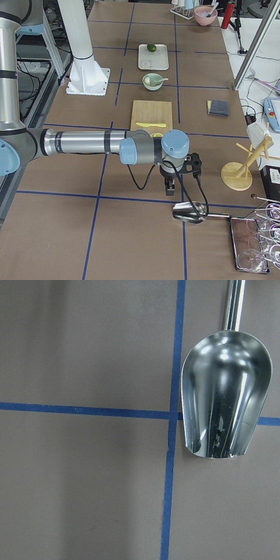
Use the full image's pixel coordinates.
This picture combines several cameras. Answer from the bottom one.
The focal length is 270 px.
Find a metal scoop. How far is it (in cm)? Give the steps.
Location: (227, 393)
Opposite edges: (184, 360), (270, 379)
Span in pixels = √((270 - 184)² + (379 - 360)²) = 88 px
True span ≈ 9.5 cm
Depth = focal length · true span / span in pixels = 270 · 9.5 / 88 = 29.1 cm
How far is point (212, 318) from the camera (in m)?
0.341
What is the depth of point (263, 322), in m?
0.335
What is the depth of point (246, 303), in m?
0.337
